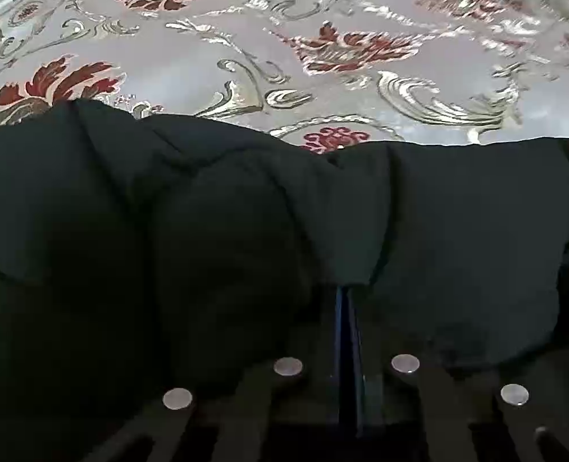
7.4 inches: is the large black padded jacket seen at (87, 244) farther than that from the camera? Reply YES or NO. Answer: NO.
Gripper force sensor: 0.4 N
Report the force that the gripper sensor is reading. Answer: The gripper force sensor reads 0.4 N.
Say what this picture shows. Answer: A large piece of dark, padded-looking fabric lies on a pale patterned cloth, with dark gripper parts at the bottom of the view.
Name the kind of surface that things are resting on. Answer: A pale, ornately patterned fabric
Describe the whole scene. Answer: A bulky, very dark fabric item with soft folds fills most of the view. Behind it is a pale, shiny cloth decorated with scrolls and reddish floral motifs. Along the bottom edge are dark gripper parts marked with four pale round dots.
